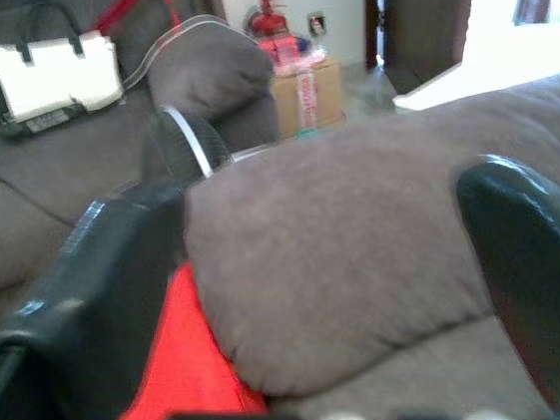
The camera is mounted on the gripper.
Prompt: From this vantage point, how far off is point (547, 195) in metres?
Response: 0.076

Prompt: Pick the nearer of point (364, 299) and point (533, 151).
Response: point (364, 299)

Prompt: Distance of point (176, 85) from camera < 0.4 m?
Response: no

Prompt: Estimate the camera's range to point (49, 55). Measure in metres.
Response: 1.060

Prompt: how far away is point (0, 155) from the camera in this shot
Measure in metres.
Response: 0.937

